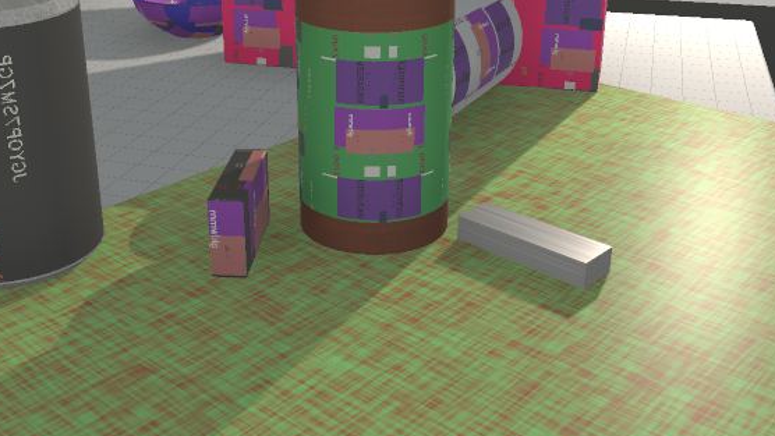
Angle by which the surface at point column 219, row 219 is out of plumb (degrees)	0
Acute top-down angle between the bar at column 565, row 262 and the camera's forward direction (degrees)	48
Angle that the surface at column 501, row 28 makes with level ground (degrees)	68
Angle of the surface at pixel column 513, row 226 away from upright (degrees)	90
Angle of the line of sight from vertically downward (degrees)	65
